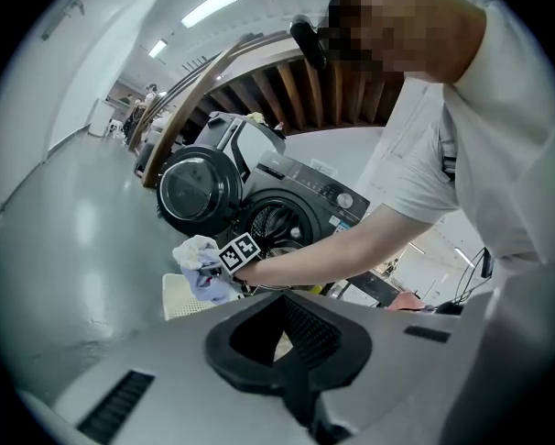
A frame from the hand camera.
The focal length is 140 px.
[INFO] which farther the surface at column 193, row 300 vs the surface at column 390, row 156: the surface at column 390, row 156
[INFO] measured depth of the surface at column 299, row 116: 169.2 cm
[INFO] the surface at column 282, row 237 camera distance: 102.3 cm
